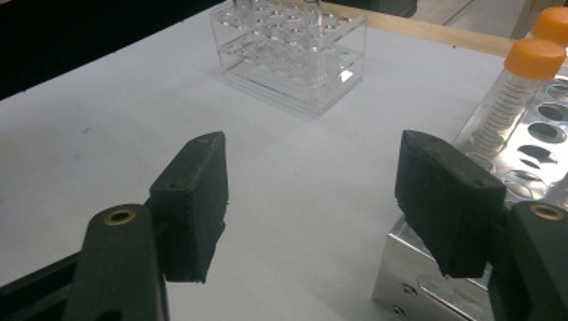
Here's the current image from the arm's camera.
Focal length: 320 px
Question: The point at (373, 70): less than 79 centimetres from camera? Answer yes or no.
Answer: Yes

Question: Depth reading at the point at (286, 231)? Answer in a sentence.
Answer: From the viewpoint of this photo, the point at (286, 231) is 23.4 centimetres away.

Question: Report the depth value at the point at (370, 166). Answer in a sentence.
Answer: The depth of the point at (370, 166) is 27.2 centimetres.

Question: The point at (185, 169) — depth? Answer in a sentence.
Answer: The z-distance from the camera to the point at (185, 169) is 8.0 centimetres.

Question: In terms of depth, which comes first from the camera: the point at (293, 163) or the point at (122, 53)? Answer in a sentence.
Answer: Between the point at (293, 163) and the point at (122, 53), the one that comes first in depth is the point at (293, 163).

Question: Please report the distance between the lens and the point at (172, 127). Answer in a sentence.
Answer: From where the picture was taken, the point at (172, 127) is about 33.3 centimetres away.

